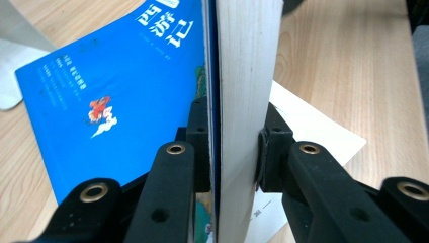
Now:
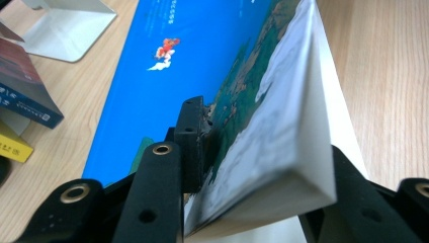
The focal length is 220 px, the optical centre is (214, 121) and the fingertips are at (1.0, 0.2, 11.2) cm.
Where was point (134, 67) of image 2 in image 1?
[68, 139]
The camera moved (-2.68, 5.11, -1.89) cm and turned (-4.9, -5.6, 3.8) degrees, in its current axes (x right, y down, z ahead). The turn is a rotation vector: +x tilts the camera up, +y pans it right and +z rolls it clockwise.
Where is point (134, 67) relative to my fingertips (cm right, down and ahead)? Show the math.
Match in image 1: (68, 139)
Lens distortion: small
Corrected for the turn = (68, 139) rotated by (4.9, 5.6, -3.8) degrees = (99, 128)
Shift in y = 128 − 67 = 61 px
Pixels from centre = 128 − 121 = 7 px
Depth = (focal length × move down − pixels from centre × move ahead) / shift = (220 × 5.11 − 7 × (-1.89)) / 61 = (1124.2 − (-13.23)) / 61 = 1137.43 / 61 = 18.6 cm
Right of the camera = (x − centre x) × depth / focal length = (134 − 214) × 18.6 / 220 = -6.8 cm
Down from the camera = (y − centre y) × depth / focal length = (67 − 121) × 18.6 / 220 = -4.6 cm
From the fingertips = (right, down, depth) − fingertips = (-6.8, -4.6, 18.6) − (1.0, 0.2, 11.2) = (-7.8, -4.8, 7.4) cm
Between the fingers? no
